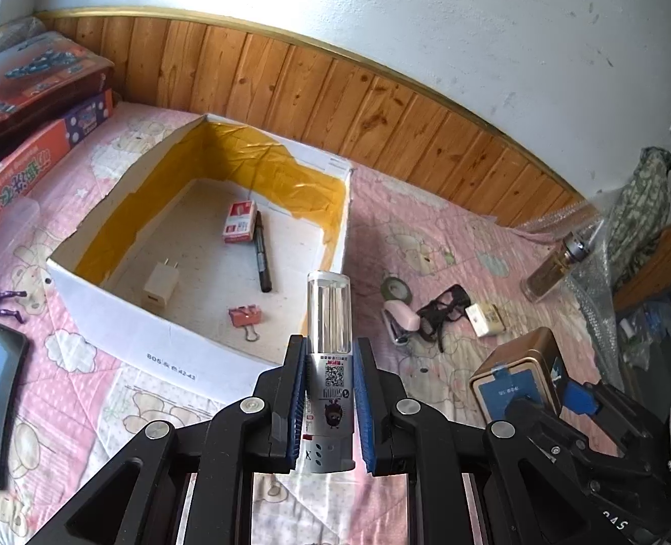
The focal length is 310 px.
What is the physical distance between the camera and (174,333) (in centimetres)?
18.2

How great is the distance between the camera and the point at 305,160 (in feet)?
1.335

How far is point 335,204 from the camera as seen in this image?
431 mm

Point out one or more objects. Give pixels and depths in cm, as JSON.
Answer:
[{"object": "white wall", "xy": [432, 5], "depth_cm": 42.3}]

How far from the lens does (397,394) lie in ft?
0.295

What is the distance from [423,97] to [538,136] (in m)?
0.337

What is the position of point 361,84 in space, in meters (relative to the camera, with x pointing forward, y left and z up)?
(0.561, -0.056, 0.387)

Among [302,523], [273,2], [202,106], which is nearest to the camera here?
[302,523]

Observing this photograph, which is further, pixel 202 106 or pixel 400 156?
pixel 400 156

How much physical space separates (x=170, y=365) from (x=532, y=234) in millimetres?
974

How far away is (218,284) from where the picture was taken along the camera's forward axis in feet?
1.149

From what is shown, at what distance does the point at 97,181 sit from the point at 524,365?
0.550m

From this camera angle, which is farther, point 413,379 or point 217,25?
point 217,25

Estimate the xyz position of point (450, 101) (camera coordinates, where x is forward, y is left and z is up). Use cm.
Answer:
(58.1, -25.6, 37.6)

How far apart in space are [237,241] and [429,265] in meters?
0.331

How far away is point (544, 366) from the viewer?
13.2cm

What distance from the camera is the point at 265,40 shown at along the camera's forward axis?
1.581 feet

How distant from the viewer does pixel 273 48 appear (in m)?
0.496
